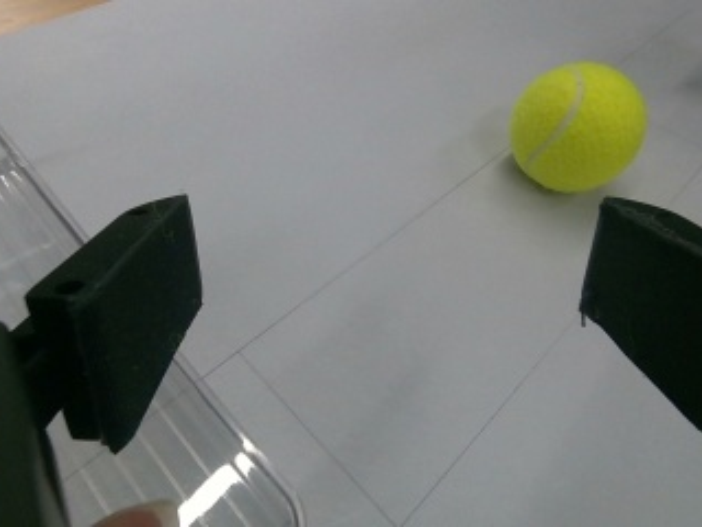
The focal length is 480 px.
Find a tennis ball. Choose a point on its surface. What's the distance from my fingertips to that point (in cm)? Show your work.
Where the fingertips would meet: pixel (383, 243), depth ~ 10.8 cm
Tennis ball: pixel (580, 108), depth ~ 22.6 cm
Forward = object depth - fingertip depth = 22.6 - 10.8 = 11.8 cm
Right of the fingertips ~ 9.9 cm
Down from the fingertips ~ -6.9 cm
Total distance = sqrt(forward**2 + right**2 + down**2) = sqrt(11.8**2 + 9.9**2 + (-6.9)**2) = 16.9 cm
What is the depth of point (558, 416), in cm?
19.4
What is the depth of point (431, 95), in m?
0.32
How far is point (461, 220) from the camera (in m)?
0.25
